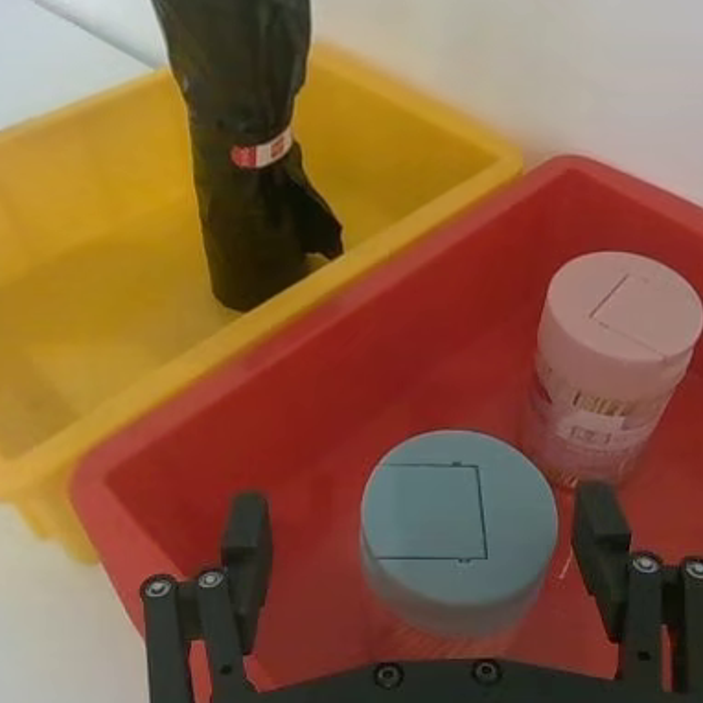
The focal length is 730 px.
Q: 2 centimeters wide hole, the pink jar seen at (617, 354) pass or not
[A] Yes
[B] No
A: B
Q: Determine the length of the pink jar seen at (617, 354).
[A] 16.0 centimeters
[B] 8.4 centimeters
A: B
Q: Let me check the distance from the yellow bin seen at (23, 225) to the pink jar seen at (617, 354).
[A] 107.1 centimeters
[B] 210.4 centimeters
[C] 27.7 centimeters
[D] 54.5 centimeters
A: C
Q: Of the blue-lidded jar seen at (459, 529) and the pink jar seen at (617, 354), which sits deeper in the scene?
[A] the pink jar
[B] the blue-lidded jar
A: A
